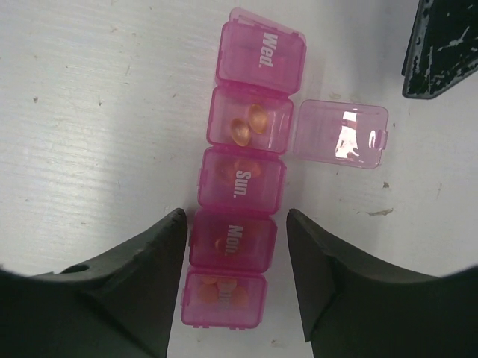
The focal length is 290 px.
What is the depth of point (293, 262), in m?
0.134
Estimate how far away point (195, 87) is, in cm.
14.8
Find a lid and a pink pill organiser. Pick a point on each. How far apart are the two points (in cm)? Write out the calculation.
Lid: at (228, 242), depth ≈ 13.5 cm
Pink pill organiser: at (261, 59), depth ≈ 13.0 cm
Offset in the image plane ≈ 8.4 cm
Depth offset = 13.5 − 13.0 = 0.5 cm
Total distance = √(offset in the image plane² + depth offset²) = √(8.4² + 0.5²) = 8.4 cm
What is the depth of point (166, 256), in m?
0.108
